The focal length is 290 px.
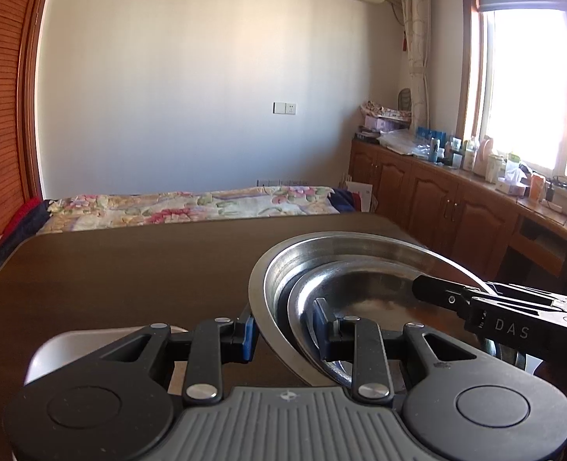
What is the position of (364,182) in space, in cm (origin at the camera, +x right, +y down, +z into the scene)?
(61.7, -36.5, 214.2)

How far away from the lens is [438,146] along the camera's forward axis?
150.1cm

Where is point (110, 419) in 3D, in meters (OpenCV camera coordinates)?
(-0.037, 0.039, 0.043)

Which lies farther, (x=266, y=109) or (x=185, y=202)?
(x=266, y=109)

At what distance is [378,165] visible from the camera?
1.96 metres

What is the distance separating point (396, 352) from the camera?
8.8 centimetres

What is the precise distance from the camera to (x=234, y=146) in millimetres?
2046

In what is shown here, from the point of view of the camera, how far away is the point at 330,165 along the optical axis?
7.585 feet

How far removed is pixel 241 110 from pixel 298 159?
1.922ft

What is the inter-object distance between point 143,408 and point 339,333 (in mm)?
72

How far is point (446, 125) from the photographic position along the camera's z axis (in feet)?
5.62

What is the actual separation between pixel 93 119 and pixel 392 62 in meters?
2.39

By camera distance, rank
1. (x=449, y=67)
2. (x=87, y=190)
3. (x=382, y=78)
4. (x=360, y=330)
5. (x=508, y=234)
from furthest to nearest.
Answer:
(x=382, y=78) > (x=87, y=190) > (x=449, y=67) > (x=508, y=234) > (x=360, y=330)

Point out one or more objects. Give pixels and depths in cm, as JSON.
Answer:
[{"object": "floral cover", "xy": [193, 205], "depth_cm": 125.7}, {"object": "smaller inner bowl", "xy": [365, 280], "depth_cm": 20.1}, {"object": "large outer bowl", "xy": [349, 244], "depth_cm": 21.0}, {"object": "white floral dish", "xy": [52, 351], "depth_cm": 15.8}, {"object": "table", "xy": [130, 272], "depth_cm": 32.3}]

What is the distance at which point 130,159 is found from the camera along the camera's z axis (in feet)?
6.10

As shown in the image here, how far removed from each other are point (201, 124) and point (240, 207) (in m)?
0.99

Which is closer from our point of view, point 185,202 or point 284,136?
point 185,202

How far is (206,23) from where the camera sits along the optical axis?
160.8 centimetres
